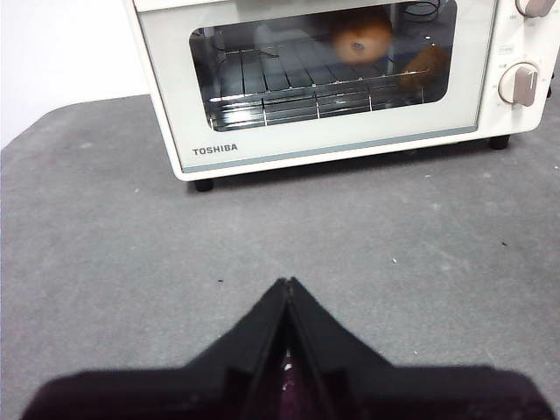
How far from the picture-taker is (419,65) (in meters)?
0.354

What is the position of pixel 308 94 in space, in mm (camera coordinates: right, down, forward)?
(20, -105, 359)

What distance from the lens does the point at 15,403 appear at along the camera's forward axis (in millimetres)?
240

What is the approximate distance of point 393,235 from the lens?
1.081 ft

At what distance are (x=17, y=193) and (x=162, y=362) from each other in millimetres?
342

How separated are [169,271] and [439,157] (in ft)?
0.981

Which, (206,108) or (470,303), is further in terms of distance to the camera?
(206,108)

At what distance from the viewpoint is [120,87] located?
0.745 meters

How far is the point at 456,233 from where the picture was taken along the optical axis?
32.3cm

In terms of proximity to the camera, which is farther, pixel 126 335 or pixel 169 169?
pixel 169 169

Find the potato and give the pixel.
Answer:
[360,37]

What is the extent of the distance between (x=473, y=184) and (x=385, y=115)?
106mm

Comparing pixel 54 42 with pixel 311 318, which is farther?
pixel 54 42

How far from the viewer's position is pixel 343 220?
0.353m

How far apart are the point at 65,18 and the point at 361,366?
2.598 ft

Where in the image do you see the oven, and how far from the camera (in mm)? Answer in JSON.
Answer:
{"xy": [332, 144], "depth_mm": 390}

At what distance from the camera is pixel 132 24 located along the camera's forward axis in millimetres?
310

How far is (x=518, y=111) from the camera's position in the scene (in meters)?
0.387

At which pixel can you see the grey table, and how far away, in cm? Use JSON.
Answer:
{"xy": [132, 254], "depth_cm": 34.9}

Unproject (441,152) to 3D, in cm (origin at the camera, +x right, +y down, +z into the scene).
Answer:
(16.9, -6.3, 43.6)
